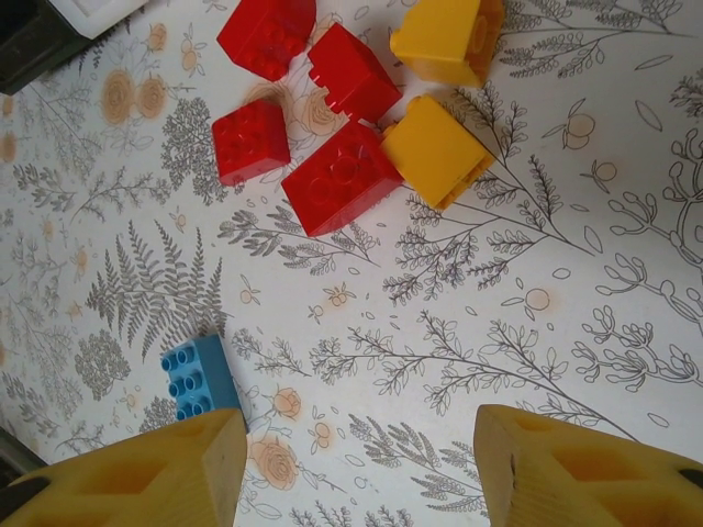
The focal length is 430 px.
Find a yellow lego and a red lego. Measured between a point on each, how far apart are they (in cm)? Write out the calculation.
Yellow lego: at (431, 148), depth ≈ 17.8 cm
Red lego: at (345, 66), depth ≈ 17.9 cm
Offset across the image ≈ 5.0 cm
Depth offset = 17.9 - 17.8 = 0.1 cm
Distance = √(offset across the image² + depth offset²) = √(5.0² + 0.1²) = 5.0 cm
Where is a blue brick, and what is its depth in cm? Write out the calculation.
Pixel: (201, 387)
Opposite edges: (168, 388), (229, 370)
Apparent span = √((229 - 168)² + (388 - 370)²) = 64 px
True span ≈ 3.8 cm
Depth = focal length × true span / apparent span = 430 × 3.8 / 64 = 25.5 cm
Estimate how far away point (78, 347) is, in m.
0.349
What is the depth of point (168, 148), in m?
0.285
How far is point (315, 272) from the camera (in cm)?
22.8
